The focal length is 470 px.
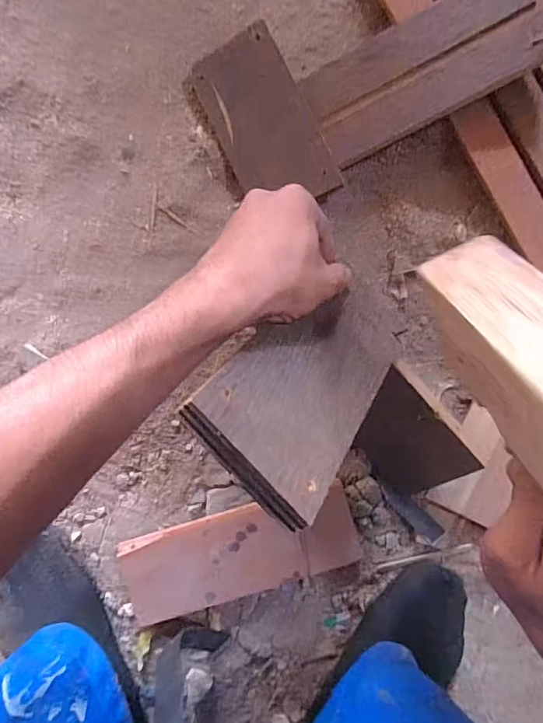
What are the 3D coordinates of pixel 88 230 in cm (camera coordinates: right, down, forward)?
(-16.5, -11.8, 42.5)

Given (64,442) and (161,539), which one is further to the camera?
(161,539)

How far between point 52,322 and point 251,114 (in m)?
0.252

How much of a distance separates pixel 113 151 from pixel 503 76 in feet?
1.101

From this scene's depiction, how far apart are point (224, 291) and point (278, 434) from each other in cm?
7.6

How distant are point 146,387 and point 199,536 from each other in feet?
0.815

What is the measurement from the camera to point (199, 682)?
1.455 ft

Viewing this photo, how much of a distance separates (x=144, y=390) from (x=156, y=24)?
384 millimetres

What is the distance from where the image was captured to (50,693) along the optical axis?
33.7 cm

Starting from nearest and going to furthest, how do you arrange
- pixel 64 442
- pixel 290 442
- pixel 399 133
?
pixel 64 442, pixel 290 442, pixel 399 133

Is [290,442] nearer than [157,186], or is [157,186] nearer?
[290,442]

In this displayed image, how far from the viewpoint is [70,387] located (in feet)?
0.644

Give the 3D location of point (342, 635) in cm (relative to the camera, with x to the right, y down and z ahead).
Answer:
(6.8, 26.3, 45.2)

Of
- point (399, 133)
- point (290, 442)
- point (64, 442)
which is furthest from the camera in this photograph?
point (399, 133)

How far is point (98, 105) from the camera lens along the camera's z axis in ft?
1.377

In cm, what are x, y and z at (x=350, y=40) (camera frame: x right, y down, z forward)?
(7.1, -28.9, 42.4)

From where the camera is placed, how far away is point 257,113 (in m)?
0.398

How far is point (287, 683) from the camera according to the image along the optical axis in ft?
1.485

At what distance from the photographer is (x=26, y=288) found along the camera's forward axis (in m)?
0.424

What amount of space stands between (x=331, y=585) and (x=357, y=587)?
2.6 centimetres

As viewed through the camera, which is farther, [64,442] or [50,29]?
[50,29]

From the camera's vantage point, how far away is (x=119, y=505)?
1.448 feet

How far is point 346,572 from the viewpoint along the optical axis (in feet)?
1.477
